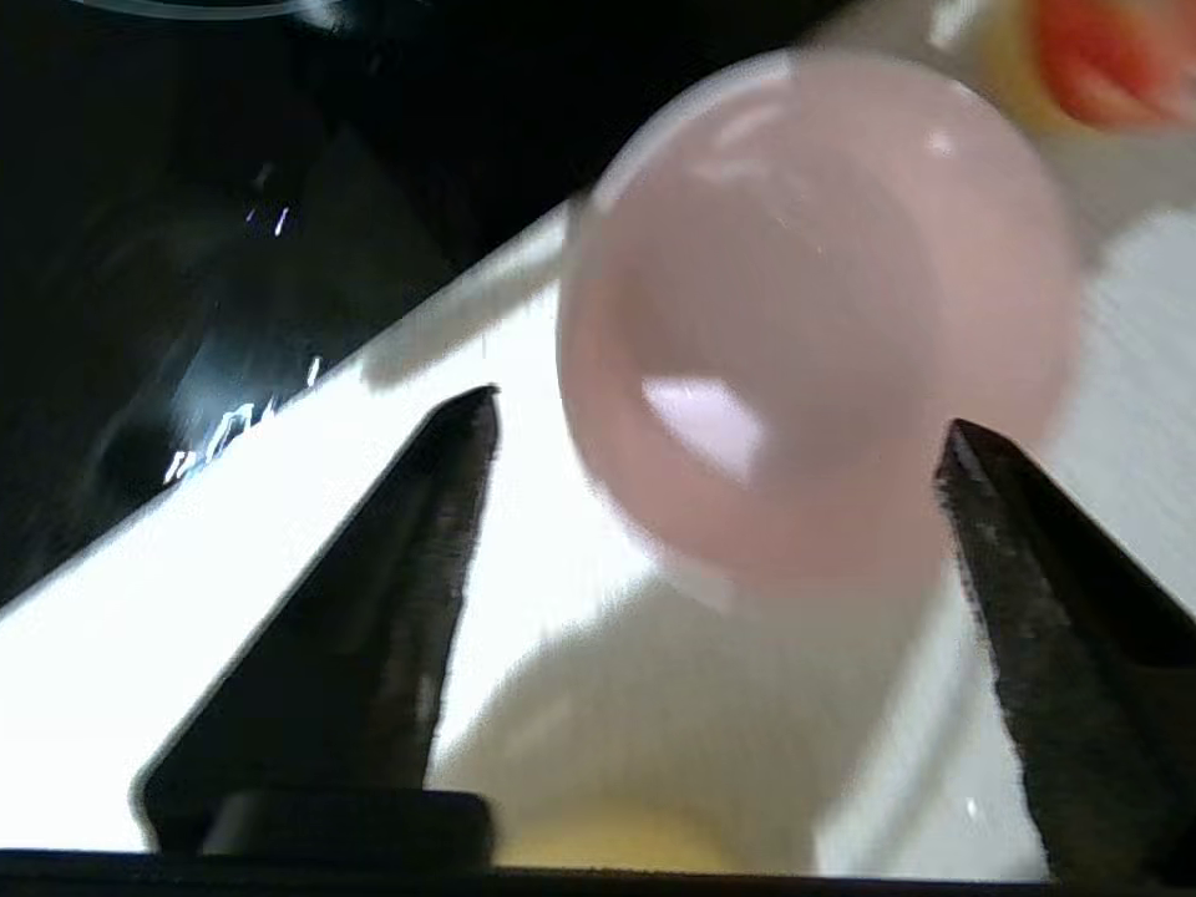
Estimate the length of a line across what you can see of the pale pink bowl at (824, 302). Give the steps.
Actual span ≈ 15.6 cm
Endpoints: (644, 531), (984, 102)
Span in pixels = sqrt((984 - 644)^2 + (531 - 102)^2) = 547 px
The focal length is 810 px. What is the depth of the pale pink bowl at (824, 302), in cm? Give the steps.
Distance from the camera = focal length * actual span / span in pixels = 810 * 15.6 / 547 = 23.1 cm
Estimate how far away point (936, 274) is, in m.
0.245
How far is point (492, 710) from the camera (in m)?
0.269
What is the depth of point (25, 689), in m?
0.241
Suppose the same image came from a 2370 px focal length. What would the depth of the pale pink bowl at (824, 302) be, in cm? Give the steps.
Distance from the camera = focal length * actual span / span in pixels = 2370 * 15.6 / 547 = 67.6 cm
